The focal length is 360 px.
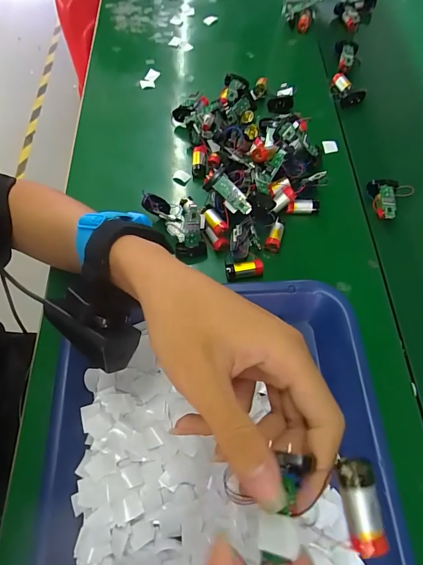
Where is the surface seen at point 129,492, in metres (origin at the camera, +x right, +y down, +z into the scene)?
(-0.061, 0.157, 0.270)

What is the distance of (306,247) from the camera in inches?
19.32

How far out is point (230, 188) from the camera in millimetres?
354

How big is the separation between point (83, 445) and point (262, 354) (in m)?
0.190

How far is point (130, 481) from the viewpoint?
0.897 feet

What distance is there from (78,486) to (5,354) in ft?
0.636

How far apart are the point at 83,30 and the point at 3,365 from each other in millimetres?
1319

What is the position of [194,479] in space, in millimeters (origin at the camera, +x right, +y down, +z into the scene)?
(-13, 151, 278)

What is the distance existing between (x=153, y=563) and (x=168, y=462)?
65 mm

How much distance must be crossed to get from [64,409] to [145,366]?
7.1cm

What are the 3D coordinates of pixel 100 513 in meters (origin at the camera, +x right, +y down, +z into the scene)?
(-0.082, 0.170, 0.267)

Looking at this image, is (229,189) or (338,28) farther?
(338,28)

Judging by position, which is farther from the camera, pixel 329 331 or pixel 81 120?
pixel 81 120

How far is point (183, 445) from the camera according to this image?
28.7 centimetres

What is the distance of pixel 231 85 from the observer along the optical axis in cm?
47.7

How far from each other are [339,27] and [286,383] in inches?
25.48

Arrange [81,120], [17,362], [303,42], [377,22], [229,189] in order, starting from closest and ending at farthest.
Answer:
[229,189] → [17,362] → [81,120] → [303,42] → [377,22]

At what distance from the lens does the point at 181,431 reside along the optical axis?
20.2 centimetres

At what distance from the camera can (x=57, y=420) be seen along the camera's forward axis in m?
0.284

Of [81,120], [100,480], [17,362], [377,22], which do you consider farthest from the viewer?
[377,22]

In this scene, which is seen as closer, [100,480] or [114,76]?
[100,480]

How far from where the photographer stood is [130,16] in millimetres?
582

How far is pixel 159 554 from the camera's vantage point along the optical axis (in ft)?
0.843
